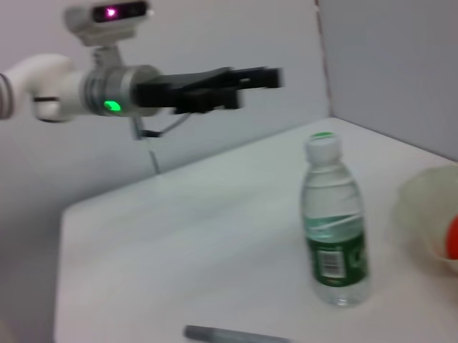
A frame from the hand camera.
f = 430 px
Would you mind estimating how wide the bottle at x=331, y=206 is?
5 centimeters
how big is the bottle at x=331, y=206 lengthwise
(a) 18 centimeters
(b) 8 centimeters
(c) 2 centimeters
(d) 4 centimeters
a
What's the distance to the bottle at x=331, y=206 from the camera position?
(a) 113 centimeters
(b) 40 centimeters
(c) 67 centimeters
b
